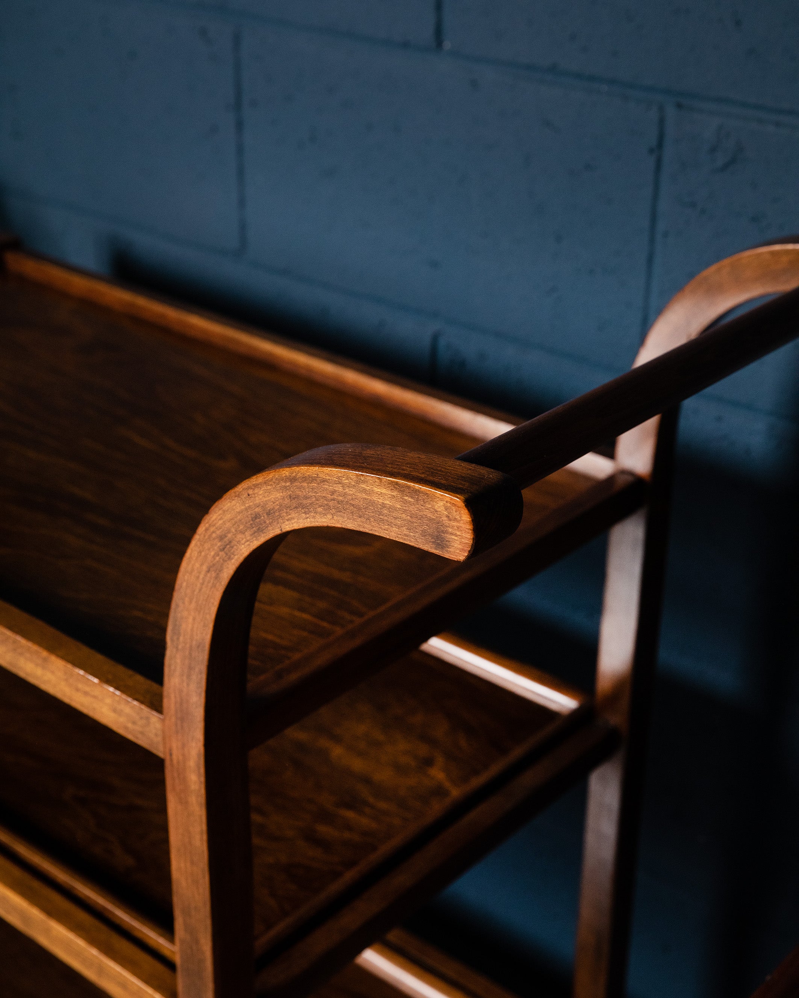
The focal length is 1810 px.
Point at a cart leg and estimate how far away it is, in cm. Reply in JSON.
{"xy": [633, 728], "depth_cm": 111.5}
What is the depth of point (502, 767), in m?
1.069
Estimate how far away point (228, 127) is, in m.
1.402
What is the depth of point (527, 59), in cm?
118.8
